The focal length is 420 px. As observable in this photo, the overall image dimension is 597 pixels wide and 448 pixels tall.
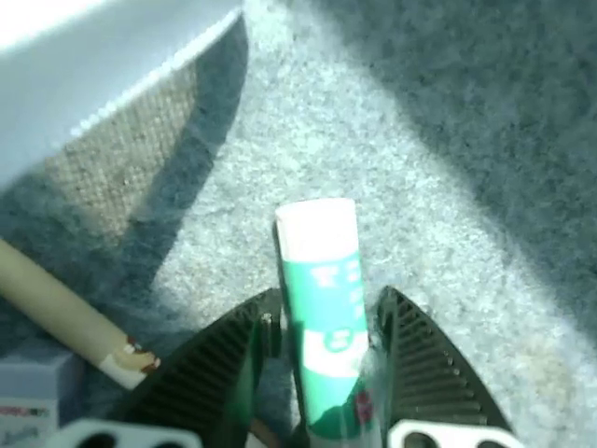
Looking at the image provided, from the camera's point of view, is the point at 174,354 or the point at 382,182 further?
the point at 382,182

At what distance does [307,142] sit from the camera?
113 millimetres

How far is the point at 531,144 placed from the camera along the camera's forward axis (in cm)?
11.8

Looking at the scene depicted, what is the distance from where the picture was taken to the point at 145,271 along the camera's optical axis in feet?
0.381

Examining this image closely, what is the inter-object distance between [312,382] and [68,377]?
64 mm

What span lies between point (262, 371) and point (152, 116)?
0.078 metres

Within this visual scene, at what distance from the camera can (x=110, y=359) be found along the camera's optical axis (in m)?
0.111

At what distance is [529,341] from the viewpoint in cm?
12.9

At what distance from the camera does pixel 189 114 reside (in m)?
0.110

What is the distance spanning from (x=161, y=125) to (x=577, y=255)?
12.4 centimetres

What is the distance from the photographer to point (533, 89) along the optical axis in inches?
4.55

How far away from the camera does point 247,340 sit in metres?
0.102

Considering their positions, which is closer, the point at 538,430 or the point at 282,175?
the point at 282,175

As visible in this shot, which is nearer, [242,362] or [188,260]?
[242,362]

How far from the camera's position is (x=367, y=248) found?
12.0cm

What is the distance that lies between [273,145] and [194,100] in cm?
2.3

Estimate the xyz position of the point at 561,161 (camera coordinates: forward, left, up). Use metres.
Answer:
(0.120, -0.071, 0.018)

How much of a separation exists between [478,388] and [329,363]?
38 millimetres

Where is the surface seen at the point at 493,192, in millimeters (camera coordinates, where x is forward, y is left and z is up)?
(120, -52, 9)

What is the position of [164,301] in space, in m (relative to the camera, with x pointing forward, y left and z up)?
(0.118, 0.041, -0.022)
